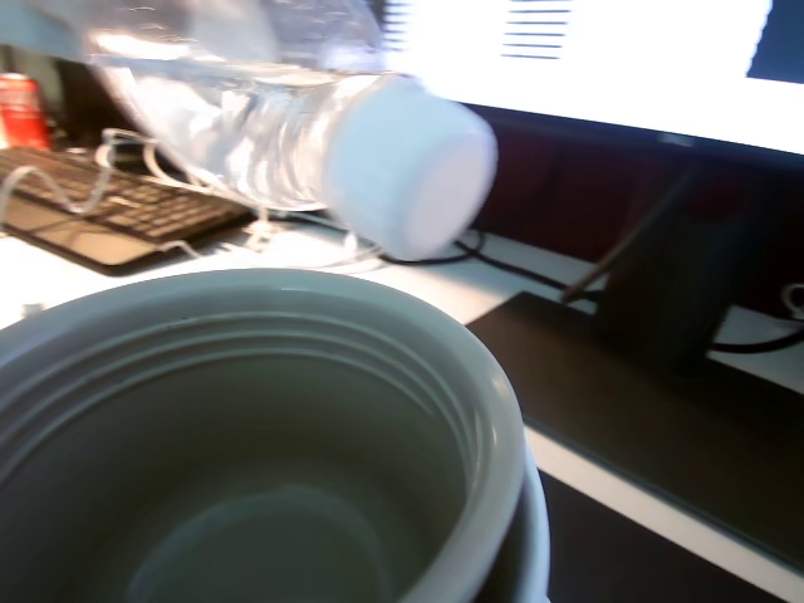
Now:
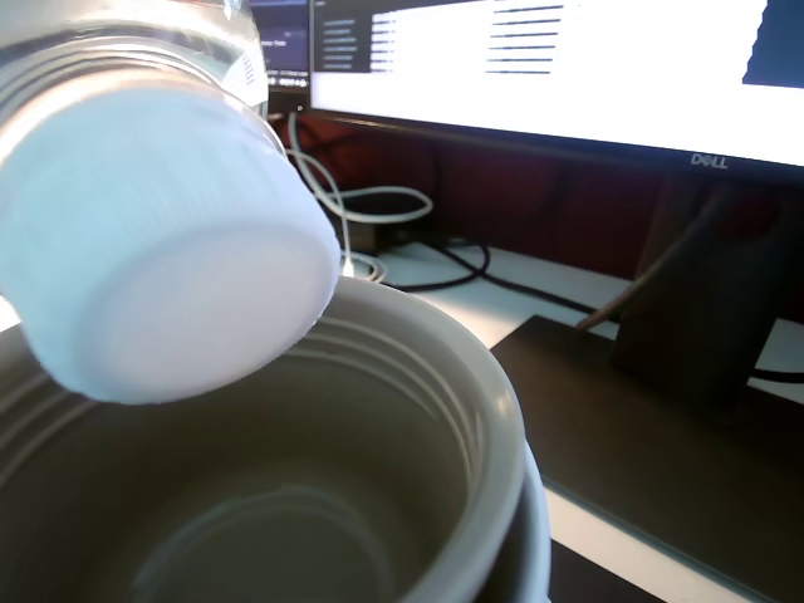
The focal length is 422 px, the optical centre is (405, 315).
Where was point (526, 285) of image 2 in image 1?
[517, 266]
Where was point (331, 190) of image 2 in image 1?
hidden
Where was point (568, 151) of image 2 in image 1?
[566, 130]
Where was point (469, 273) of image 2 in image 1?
[464, 252]
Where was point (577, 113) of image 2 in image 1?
[576, 96]
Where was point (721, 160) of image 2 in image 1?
[693, 140]
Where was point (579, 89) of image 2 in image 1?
[580, 75]
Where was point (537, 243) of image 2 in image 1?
[529, 231]
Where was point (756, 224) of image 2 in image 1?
[723, 210]
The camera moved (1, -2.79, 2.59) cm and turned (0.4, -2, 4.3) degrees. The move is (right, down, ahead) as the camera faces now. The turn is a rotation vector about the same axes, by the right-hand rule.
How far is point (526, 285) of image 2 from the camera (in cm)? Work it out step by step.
Match in image 1: (517, 266)
Lens distortion: small
Corrected for the turn = (517, 266) rotated by (-0.4, 2, -4.3) degrees = (529, 260)
Parallax in y = 260 - 285 = -25 px
Pixels from centre = 260 - 315 = -55 px
Depth = (focal length · move down - pixels from centre · move ahead) / parallax = (422 · (-2.79) - (-55) · 2.59) / (-25) = (-1177.38 - (-142.45)) / (-25) = -1034.93 / (-25) = 41.4 cm
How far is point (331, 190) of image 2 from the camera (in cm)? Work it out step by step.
Match in image 1: hidden, so can't triangulate
Depth ≈ 50.4 cm
